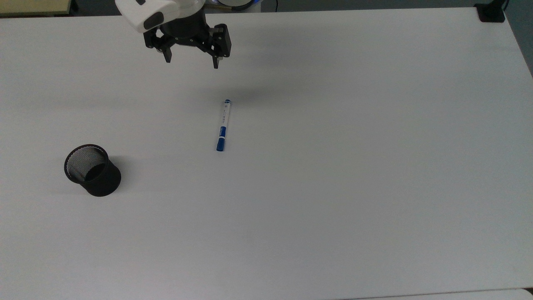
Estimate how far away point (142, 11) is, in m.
0.516
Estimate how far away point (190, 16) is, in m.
0.568
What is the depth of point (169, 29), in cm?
58.9
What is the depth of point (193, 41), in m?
0.636
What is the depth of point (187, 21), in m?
0.573
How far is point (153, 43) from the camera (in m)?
0.668
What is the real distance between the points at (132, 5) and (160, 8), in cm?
4.0
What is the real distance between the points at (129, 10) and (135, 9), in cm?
0.8
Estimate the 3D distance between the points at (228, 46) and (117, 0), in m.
0.208
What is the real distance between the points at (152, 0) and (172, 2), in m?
0.027
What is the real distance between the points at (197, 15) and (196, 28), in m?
0.025
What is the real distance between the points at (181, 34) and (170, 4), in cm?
7.8
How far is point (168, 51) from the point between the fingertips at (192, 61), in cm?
4.7
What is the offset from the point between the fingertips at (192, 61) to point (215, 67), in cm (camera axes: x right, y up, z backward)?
4.5, -1.4, 0.9
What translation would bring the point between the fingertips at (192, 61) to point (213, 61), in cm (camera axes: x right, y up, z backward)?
4.4, -0.7, 2.4
